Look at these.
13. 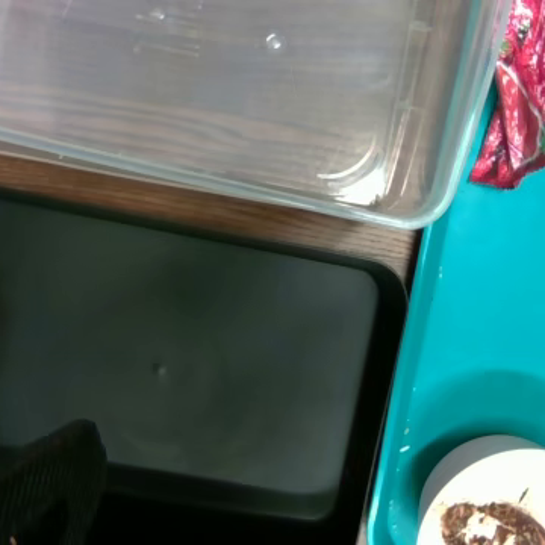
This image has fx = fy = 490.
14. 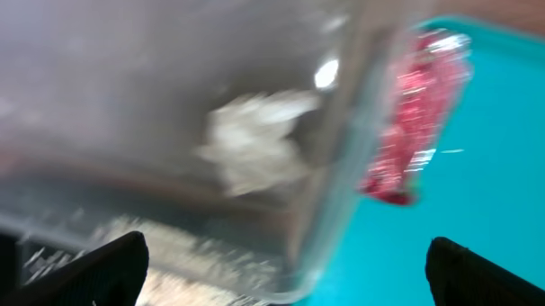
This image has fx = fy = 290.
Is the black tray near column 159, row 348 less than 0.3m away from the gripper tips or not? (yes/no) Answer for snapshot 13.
Yes
